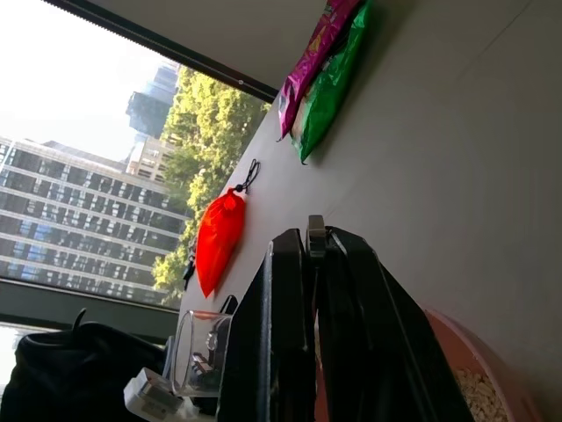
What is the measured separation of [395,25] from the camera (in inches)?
14.61

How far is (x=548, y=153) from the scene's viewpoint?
187 millimetres

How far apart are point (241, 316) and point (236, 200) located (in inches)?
22.58

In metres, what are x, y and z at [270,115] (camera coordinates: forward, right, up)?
(0.692, -0.013, 0.200)

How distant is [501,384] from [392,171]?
19.2cm

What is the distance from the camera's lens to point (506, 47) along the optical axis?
23.2cm

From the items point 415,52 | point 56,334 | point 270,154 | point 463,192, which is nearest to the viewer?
point 463,192

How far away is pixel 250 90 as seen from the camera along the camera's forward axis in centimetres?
76.4

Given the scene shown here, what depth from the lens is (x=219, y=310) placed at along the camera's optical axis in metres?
0.606

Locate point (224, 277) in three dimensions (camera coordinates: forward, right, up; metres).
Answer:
(0.639, -0.095, -0.111)

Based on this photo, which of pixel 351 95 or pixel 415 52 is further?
pixel 351 95

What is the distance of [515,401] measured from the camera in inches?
5.22

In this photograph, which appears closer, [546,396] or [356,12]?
[546,396]

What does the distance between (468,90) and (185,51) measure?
65.1 centimetres

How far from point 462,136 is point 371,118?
0.126m

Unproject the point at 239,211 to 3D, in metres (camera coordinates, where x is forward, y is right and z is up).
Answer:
(0.625, -0.066, 0.008)

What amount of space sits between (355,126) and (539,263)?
9.78 inches

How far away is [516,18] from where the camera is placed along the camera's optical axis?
23.2 centimetres

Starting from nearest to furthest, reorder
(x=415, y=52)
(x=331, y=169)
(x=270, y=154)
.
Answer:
(x=415, y=52)
(x=331, y=169)
(x=270, y=154)

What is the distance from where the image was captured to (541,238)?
0.175 metres

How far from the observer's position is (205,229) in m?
0.617

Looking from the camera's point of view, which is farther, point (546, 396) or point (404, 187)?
point (404, 187)
